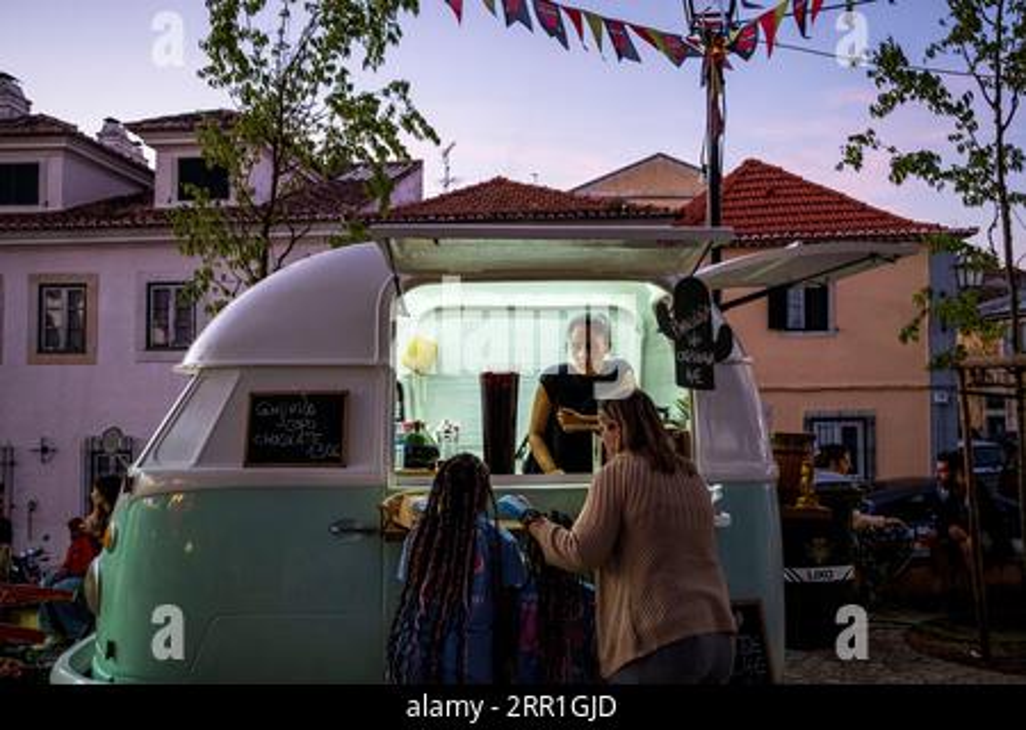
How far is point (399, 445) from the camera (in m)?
5.85
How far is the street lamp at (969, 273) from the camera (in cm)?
969.9
